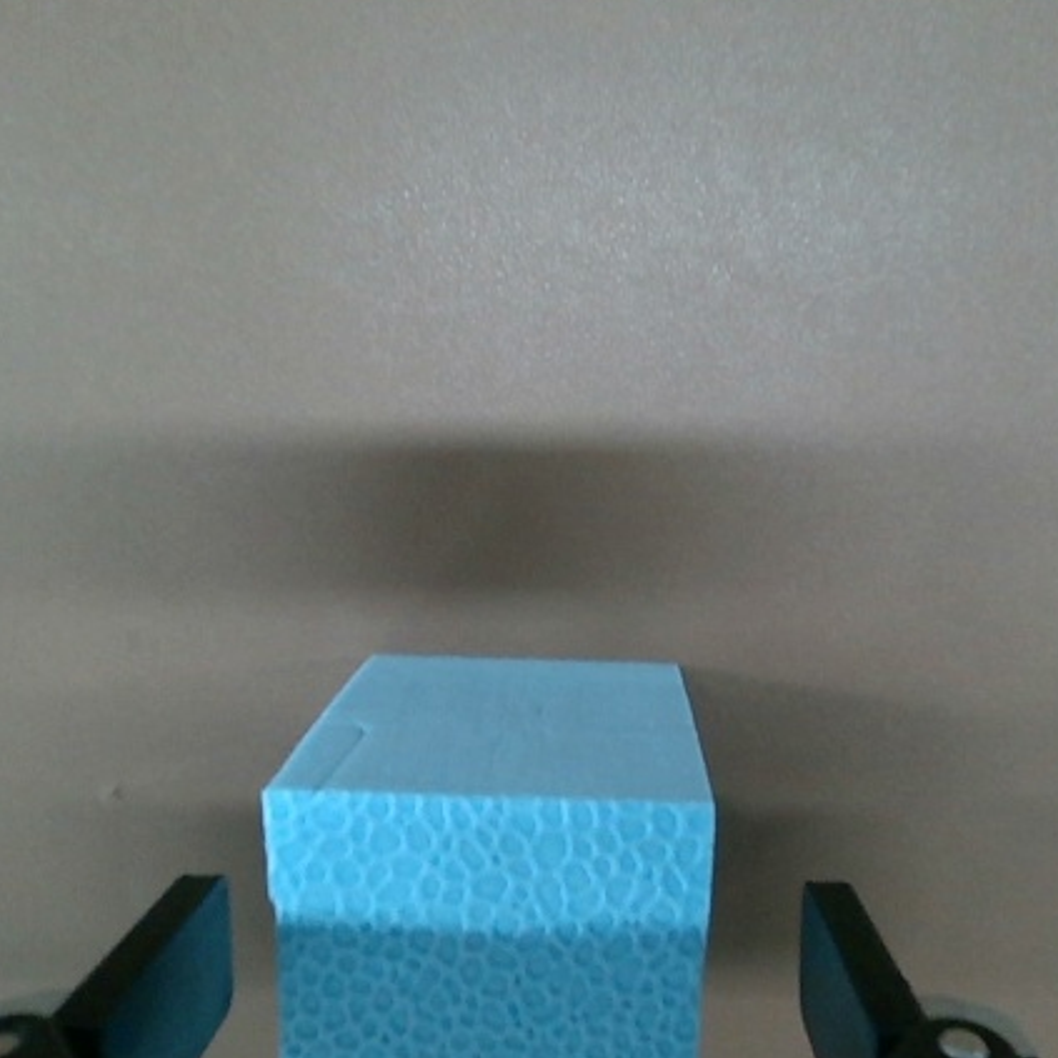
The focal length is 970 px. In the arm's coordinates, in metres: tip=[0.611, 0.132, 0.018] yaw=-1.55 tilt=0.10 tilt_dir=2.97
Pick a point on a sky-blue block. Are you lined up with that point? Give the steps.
Sky-blue block: pixel (491, 824)
Spot straight below the gripper: (519, 900)
Error right in the image ~ 0.000 m
Error up in the image ~ 0.028 m
Image right, in the arm's axes = (cos(yaw), sin(yaw)) = (cos(-1.55), sin(-1.55)) = (0.021, -1.000)
Image up, in the arm's axes = (-sin(yaw), cos(yaw)) = (1.000, 0.021)
Move = error right * image right + error up * image up = 0.000 * (0.021, -1.000) + 0.028 * (1.000, 0.021) = (0.028, 0.001) m
Target = tip + move = (0.611, 0.132) + (0.028, 0.001) = (0.639, 0.133) m
Length of the move = sqrt(0.028**2 + 0.001**2) = 0.028 m
Lined up (within 0.02 m)? 0.028 >= 0.02, so no
